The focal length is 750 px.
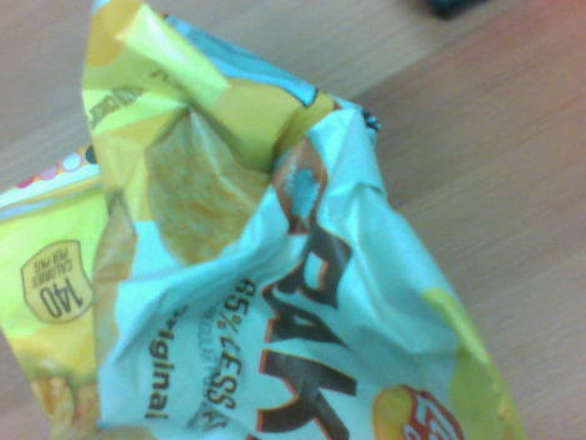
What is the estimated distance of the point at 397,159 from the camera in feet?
0.867

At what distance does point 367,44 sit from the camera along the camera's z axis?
0.849 ft

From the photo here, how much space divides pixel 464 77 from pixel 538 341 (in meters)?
0.096

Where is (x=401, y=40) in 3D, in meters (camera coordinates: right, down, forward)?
(0.037, -0.061, 0.259)

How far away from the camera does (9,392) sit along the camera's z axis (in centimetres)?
26.7

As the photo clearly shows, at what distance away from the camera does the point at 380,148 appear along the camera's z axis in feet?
0.865

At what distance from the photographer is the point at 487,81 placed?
263 millimetres

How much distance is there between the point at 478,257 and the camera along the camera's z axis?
0.268 m

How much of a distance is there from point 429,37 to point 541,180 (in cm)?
6.3

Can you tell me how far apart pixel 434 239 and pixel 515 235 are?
0.028m

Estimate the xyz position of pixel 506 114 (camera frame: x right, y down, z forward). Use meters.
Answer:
(0.074, -0.036, 0.264)

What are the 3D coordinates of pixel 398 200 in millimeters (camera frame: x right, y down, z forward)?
(37, -7, 265)

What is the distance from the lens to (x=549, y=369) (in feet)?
0.892

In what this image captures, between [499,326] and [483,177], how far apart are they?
53mm

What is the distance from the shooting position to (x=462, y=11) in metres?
0.260

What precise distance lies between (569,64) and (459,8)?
43mm

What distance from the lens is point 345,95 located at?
10.28 inches

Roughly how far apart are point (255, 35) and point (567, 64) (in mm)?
107
